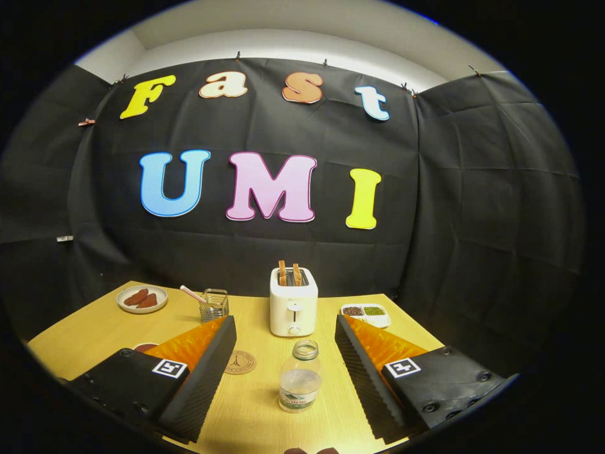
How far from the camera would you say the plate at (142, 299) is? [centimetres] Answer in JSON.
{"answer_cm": 50.4}
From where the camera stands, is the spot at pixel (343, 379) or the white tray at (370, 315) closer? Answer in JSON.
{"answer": "spot at pixel (343, 379)"}
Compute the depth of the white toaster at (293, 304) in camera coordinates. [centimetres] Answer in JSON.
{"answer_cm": 46.1}
